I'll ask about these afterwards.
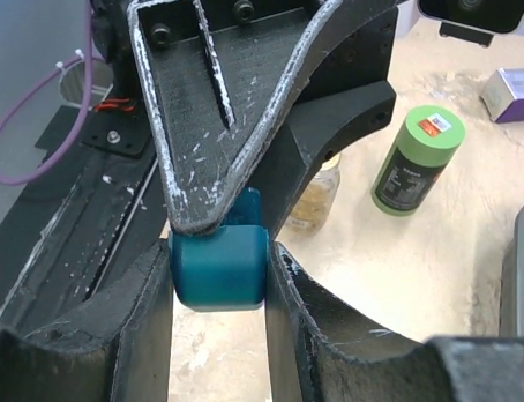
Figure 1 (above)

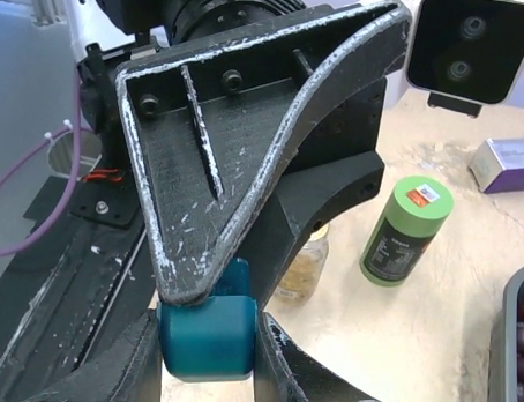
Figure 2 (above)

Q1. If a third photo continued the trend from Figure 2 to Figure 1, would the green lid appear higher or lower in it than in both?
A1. Higher.

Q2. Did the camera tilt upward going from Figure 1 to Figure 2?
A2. Yes.

